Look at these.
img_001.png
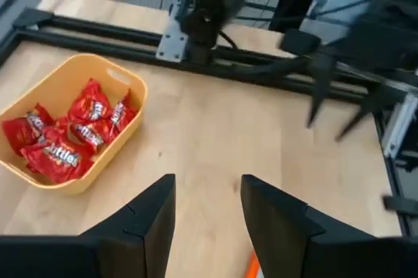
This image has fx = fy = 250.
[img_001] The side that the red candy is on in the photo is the left.
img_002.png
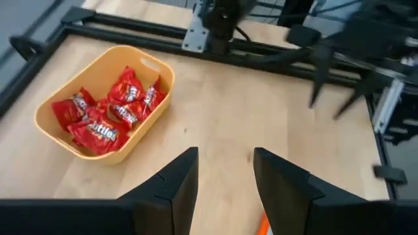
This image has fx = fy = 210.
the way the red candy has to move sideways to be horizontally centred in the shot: right.
